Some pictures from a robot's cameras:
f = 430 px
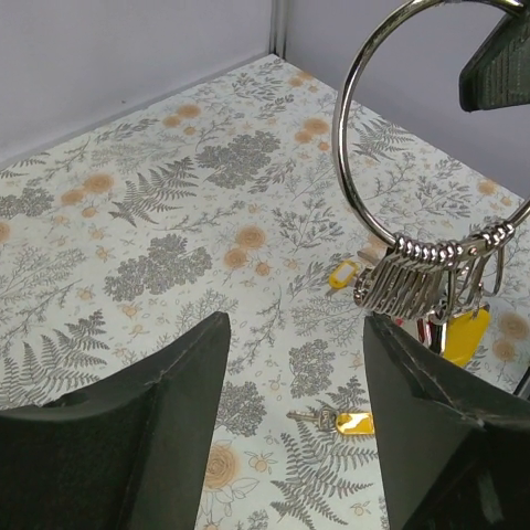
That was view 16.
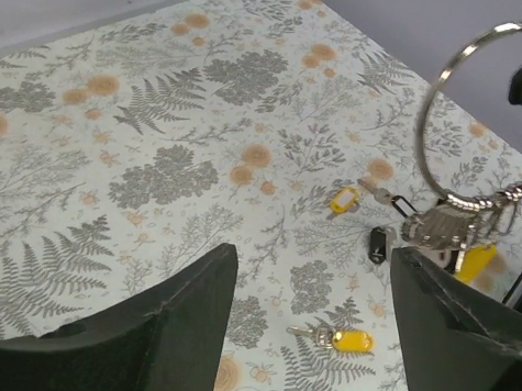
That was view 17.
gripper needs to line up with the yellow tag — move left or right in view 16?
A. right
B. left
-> A
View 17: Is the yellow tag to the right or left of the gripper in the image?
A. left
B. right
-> B
